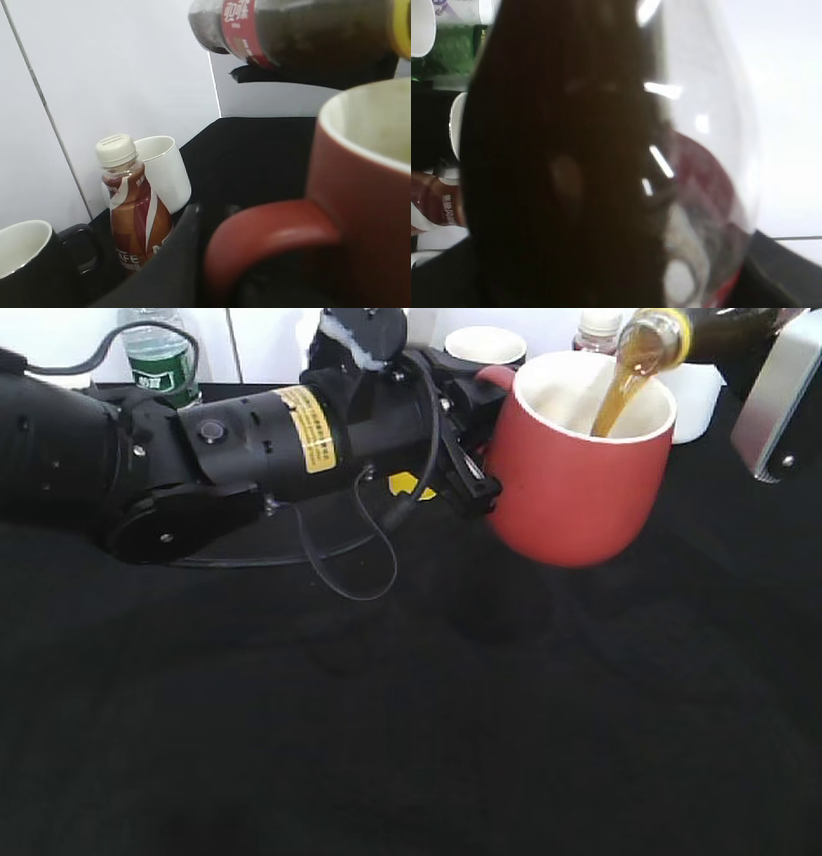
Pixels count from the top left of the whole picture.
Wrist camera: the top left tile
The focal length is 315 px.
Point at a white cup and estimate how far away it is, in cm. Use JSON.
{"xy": [163, 169], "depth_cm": 40.0}
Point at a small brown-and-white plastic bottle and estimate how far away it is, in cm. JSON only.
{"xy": [131, 212], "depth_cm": 26.8}
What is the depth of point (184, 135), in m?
0.619
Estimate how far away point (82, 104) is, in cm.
42.9
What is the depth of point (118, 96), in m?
0.479
